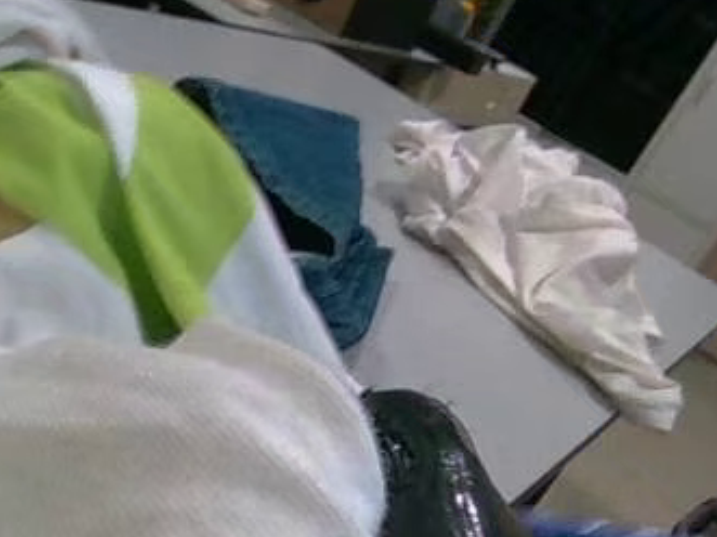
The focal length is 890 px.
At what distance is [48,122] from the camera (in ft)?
0.912

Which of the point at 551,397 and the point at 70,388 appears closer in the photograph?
the point at 70,388

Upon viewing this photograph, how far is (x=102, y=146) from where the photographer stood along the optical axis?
11.29 inches

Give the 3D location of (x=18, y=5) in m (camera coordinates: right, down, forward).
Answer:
(-0.118, -0.092, 0.301)

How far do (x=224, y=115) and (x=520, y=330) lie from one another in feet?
1.170

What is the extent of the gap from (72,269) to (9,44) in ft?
0.282

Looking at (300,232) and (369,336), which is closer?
(300,232)

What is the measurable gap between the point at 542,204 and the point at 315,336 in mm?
471

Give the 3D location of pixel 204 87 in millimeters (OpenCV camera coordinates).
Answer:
(-75, -87, 429)

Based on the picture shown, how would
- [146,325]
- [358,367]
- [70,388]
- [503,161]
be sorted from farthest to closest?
1. [503,161]
2. [358,367]
3. [146,325]
4. [70,388]

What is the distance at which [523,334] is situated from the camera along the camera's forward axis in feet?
2.274

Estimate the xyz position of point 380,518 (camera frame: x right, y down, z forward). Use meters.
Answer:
(0.002, 0.019, 0.064)

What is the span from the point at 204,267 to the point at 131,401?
25.6 cm

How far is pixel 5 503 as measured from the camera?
0.060 m

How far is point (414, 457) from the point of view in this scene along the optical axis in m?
0.072

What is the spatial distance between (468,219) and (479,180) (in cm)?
4.7

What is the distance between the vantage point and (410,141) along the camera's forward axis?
3.285 ft

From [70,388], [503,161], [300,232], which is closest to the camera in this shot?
[70,388]

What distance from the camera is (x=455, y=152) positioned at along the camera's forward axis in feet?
2.744

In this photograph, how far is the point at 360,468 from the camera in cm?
6.5

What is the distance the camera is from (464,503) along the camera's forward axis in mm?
68

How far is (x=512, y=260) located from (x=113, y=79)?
0.503m
